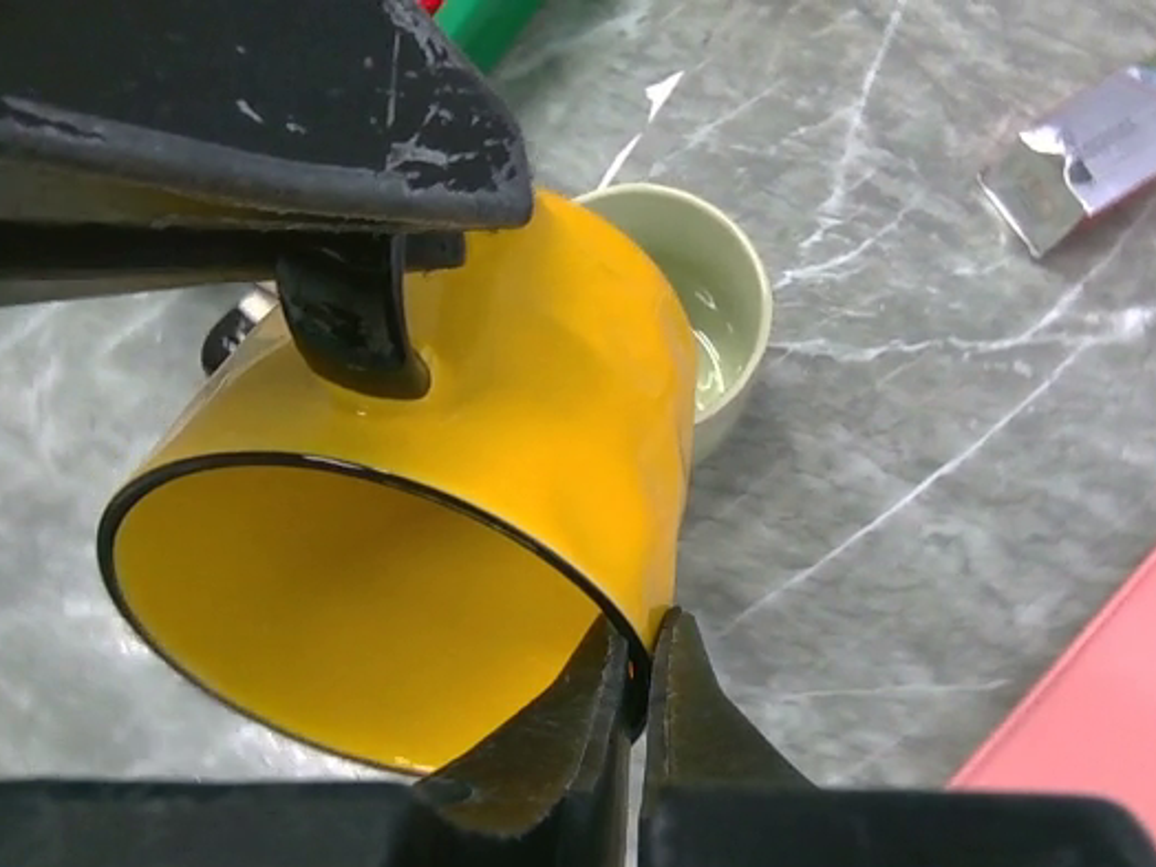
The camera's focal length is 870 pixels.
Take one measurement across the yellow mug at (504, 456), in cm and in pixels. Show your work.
True span ≈ 11.3 cm
Edge pixels: (154, 650), (693, 352)
Apparent span = √((693 − 154)² + (650 − 352)²) = 616 px
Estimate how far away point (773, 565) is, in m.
0.358
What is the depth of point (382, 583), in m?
0.183
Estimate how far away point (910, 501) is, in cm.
36.3
